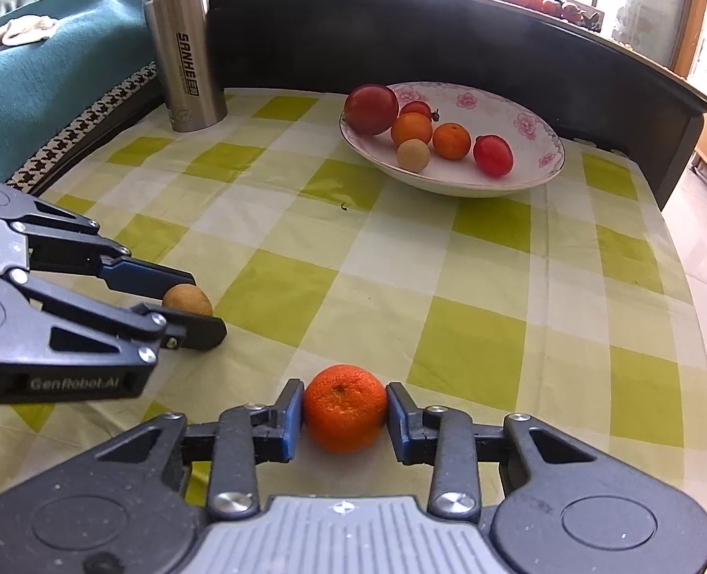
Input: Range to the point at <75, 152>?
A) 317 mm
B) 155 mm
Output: A)
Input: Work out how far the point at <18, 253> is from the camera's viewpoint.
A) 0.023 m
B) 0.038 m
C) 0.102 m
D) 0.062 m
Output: C)
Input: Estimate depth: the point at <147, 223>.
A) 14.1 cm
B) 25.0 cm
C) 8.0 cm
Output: B)
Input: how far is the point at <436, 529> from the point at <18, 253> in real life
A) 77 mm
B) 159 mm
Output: B)
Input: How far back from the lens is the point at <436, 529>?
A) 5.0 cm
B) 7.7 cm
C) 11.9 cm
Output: A)
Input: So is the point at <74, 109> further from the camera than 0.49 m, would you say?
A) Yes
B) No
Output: B)
